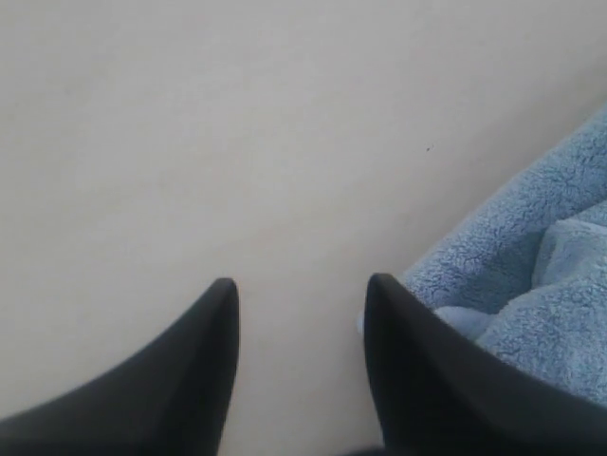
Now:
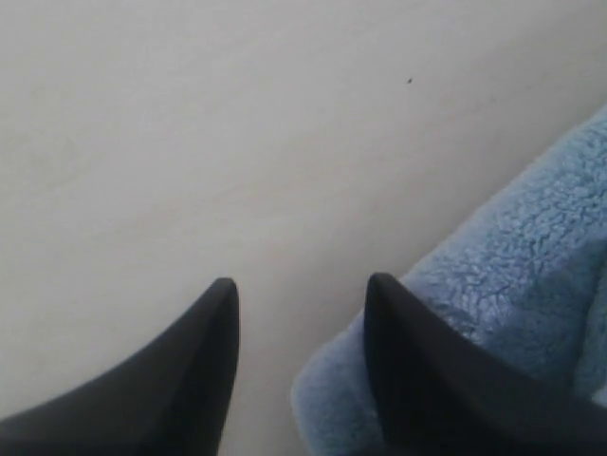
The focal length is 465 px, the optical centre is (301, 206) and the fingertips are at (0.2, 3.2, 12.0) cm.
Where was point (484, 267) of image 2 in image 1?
[468, 242]
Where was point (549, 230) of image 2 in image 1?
[505, 223]
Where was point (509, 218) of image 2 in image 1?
[482, 217]
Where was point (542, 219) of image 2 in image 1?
[500, 217]
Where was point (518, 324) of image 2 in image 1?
[488, 278]
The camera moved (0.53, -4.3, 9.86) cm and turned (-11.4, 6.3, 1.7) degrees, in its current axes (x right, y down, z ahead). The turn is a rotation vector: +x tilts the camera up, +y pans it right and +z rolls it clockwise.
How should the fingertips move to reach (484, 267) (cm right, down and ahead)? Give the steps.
Match in image 1: (468, 242)
Lens distortion: small
With the camera's turn undone = (468, 242) rotated by (11.4, -6.3, -1.7) degrees = (412, 145)
Shift in y = 145 - 267 = -122 px
Pixels from centre = 145 - 206 = -61 px
Depth = (focal length · move down - pixels from centre · move ahead) / shift = (465 · (-4.3) - (-61) · 9.86) / (-122) = (-1999.5 - (-601.46)) / (-122) = -1398.04 / (-122) = 11.5 cm
Right of the camera = (x - centre x) · depth / focal length = (484 - 301) · 11.5 / 465 = 4.5 cm
Down from the camera = (y - centre y) · depth / focal length = (267 - 206) · 11.5 / 465 = 1.5 cm
Offset = (right, down, depth) - fingertips = (4.5, 1.5, 11.5) - (0.2, 3.2, 12.0) = (4.3, -1.7, -0.5) cm
Between the fingers? maybe
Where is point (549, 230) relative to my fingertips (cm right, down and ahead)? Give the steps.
Match in image 1: (505, 223)
Lens distortion: small
With the camera's turn undone = (505, 223) rotated by (11.4, -6.3, -1.7) degrees = (448, 126)
Shift in y = 126 - 230 = -104 px
Pixels from centre = 126 - 206 = -80 px
Depth = (focal length · move down - pixels from centre · move ahead) / shift = (465 · (-4.3) - (-80) · 9.86) / (-104) = (-1999.5 - (-788.8)) / (-104) = -1210.7 / (-104) = 11.6 cm
Right of the camera = (x - centre x) · depth / focal length = (549 - 301) · 11.6 / 465 = 6.2 cm
Down from the camera = (y - centre y) · depth / focal length = (230 - 206) · 11.6 / 465 = 0.6 cm
Offset = (right, down, depth) - fingertips = (6.2, 0.6, 11.6) - (0.2, 3.2, 12.0) = (6.0, -2.6, -0.4) cm
Between the fingers? no
